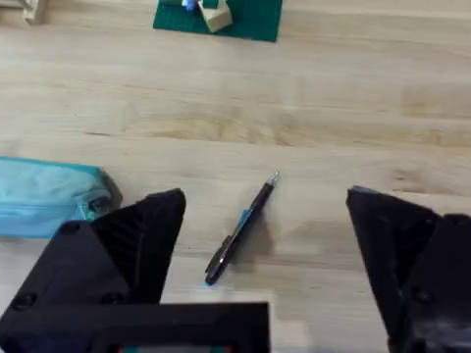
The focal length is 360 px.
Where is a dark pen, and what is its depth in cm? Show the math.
Position in the image: (241, 227)
Endpoints: (205, 284), (273, 174)
Size in the image = sqrt((273 - 205)^2 + (284 - 174)^2) = 129 px
Real size: about 14.1 cm
Depth = focal length * real size / size in the image = 360 * 14.1 / 129 = 39.3 cm
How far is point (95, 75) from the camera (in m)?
0.450
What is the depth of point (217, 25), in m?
0.442
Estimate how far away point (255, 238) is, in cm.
39.9
